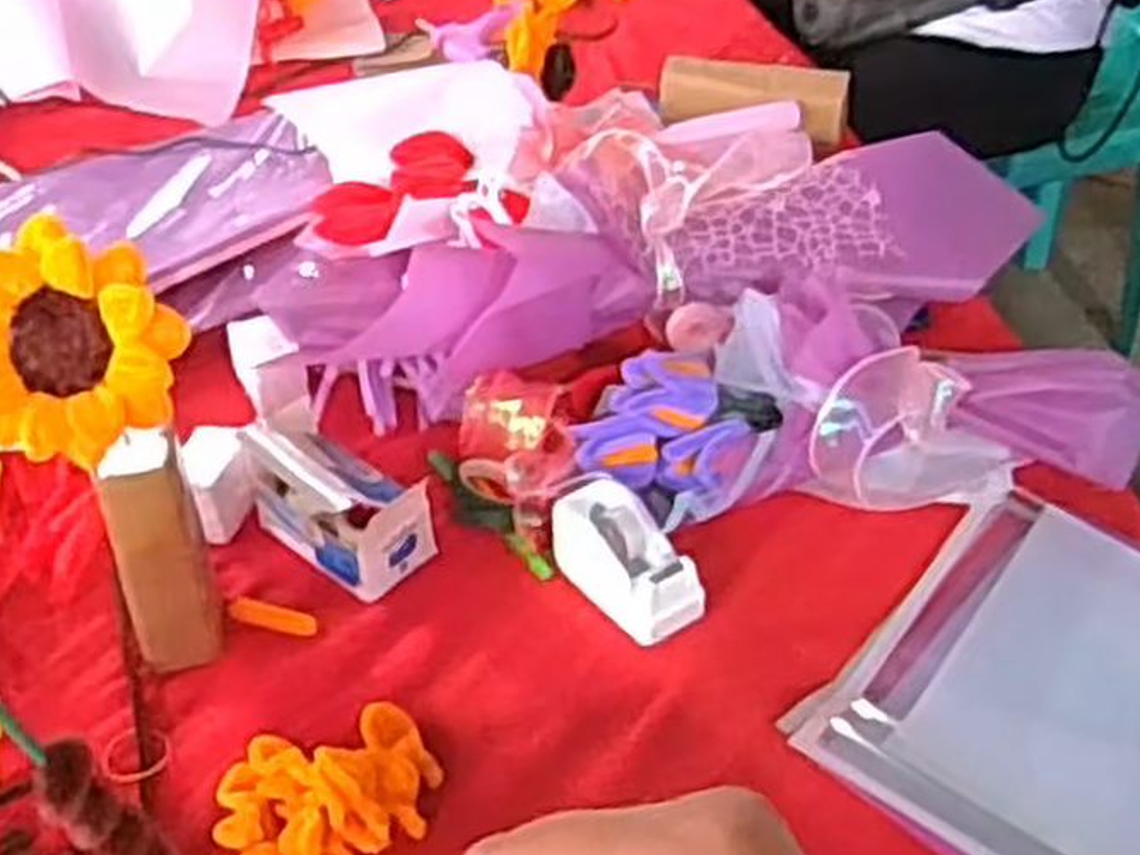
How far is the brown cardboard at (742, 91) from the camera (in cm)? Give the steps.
Endpoints: (659, 81), (846, 113)
Actual span: about 15.8 cm
Span in pixels = sqrt((846 - 659)^2 + (113 - 81)^2) = 190 px
Focal length: about 1340 px
Distance = focal length * actual span / span in pixels = 1340 * 15.8 / 190 = 111.4 cm
